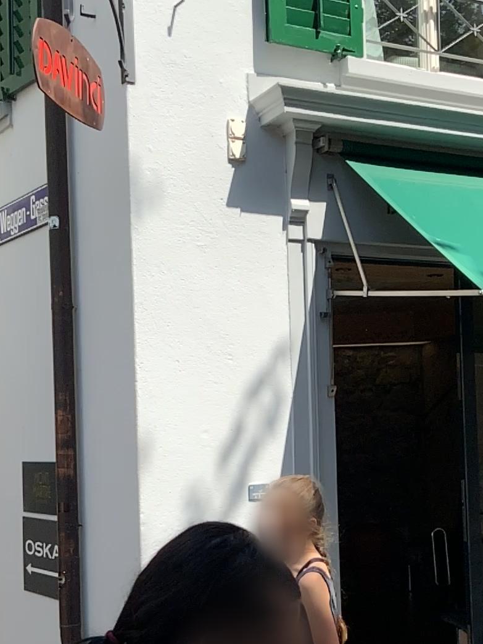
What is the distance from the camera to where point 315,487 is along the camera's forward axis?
3.01m

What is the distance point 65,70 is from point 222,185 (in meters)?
0.87

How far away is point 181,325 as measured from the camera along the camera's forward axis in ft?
14.7

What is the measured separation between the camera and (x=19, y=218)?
5.08 meters

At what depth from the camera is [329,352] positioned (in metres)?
4.87

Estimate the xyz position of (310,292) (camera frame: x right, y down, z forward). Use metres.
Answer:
(0.34, -0.14, 4.80)

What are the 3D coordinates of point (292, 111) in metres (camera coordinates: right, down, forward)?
(0.25, -1.01, 4.83)

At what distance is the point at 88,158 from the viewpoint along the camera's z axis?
4686 mm

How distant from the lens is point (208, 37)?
4.69 meters

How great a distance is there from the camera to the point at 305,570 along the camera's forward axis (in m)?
2.90

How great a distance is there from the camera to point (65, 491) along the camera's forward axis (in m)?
4.78

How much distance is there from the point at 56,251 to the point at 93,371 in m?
0.66

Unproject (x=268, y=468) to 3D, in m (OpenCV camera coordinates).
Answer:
(0.13, 0.69, 4.60)

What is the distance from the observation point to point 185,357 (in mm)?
4488
